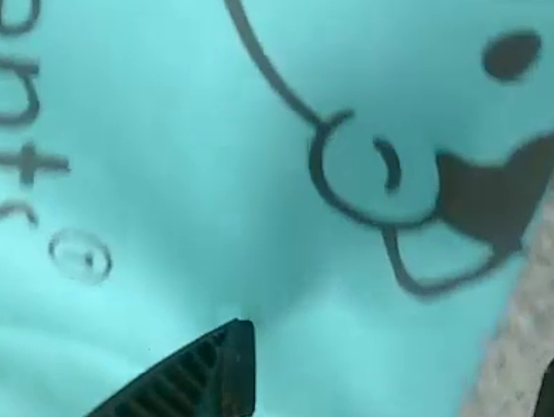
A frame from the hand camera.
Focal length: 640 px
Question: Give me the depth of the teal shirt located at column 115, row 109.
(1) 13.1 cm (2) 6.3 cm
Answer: 1

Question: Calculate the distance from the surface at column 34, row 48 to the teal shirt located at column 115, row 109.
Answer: 2.0 cm

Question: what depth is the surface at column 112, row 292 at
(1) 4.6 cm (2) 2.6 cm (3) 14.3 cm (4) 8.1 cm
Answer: 3

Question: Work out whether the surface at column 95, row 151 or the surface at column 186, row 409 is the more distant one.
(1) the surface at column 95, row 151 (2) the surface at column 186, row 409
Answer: 1

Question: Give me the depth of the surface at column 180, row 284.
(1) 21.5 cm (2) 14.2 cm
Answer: 2

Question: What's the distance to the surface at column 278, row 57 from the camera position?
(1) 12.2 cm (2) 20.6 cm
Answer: 1

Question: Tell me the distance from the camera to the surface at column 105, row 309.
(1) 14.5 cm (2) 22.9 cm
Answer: 1

